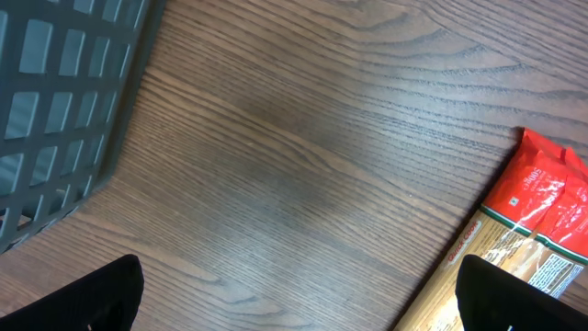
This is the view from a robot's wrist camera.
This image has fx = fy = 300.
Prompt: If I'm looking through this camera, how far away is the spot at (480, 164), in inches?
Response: 9.6 in

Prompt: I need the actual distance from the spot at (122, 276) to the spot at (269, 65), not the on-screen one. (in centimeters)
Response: 20.4 cm

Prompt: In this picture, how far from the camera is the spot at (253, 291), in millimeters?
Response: 295 mm

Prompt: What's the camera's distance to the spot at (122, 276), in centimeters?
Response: 8.5 cm

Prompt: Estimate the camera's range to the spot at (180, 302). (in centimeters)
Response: 30.9 cm

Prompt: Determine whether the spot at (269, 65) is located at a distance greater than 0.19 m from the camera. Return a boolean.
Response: True

